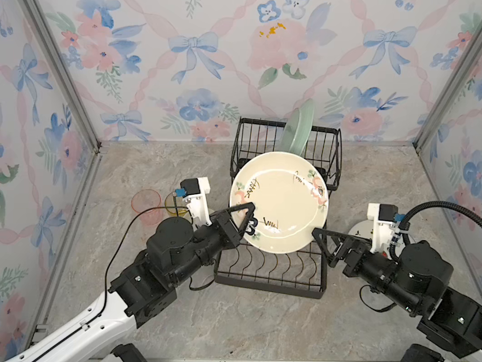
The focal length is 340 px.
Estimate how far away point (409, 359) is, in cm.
67.6
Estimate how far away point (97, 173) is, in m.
1.168
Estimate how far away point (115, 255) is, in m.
0.589
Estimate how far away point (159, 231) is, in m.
0.512
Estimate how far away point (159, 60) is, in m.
1.016
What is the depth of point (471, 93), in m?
1.006
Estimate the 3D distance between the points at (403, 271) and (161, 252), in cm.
36.1
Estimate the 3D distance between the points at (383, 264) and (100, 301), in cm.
46.2
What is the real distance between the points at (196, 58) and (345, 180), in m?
0.617
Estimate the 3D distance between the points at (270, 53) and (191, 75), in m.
0.251
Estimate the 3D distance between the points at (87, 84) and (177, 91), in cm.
28.3
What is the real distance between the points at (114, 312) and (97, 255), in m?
0.511
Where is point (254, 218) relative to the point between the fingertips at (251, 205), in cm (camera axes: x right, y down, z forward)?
0.6, 2.4, -0.7
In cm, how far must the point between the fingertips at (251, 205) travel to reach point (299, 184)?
10.7
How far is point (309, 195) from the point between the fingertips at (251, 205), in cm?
12.1
